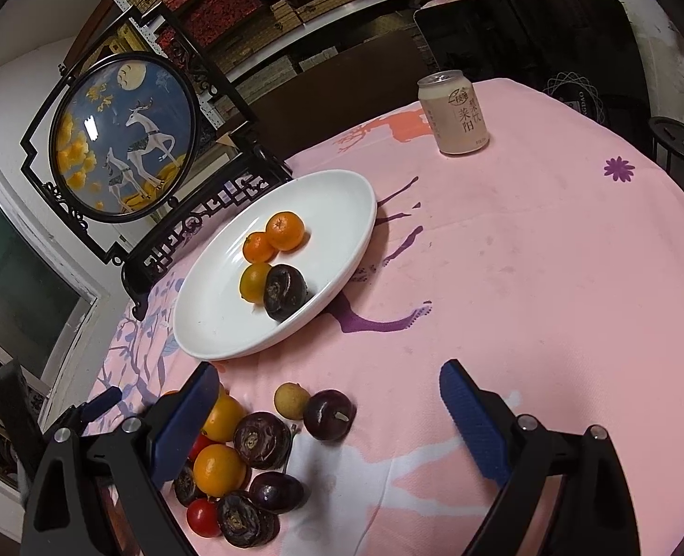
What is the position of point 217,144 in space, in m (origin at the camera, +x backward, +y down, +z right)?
(-1.076, -0.587, -0.537)

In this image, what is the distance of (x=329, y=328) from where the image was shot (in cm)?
21.5

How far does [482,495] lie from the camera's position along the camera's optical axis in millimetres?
95

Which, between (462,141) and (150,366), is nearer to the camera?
(462,141)

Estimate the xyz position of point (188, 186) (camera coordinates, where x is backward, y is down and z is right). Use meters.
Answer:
(-1.196, -0.444, -0.731)

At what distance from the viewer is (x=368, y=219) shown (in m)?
0.23

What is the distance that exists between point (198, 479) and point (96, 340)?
1284 millimetres

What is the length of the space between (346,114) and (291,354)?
1.01m

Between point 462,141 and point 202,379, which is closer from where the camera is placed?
point 202,379

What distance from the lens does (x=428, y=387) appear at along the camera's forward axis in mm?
150

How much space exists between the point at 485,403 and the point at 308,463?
0.12 metres

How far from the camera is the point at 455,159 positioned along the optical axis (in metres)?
0.28

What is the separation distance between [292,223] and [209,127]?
44.13 inches

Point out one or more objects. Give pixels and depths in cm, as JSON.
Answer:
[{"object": "drink can", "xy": [454, 114], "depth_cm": 24.6}, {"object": "dark plum", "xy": [327, 414], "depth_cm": 14.8}, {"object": "small yellow fruit", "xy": [290, 399], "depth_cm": 16.6}, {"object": "plate", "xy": [349, 260], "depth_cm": 20.1}]

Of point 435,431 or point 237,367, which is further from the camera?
point 237,367

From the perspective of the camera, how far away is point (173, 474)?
63 mm

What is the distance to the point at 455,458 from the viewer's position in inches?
4.54

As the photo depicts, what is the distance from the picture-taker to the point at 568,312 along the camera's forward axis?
128mm
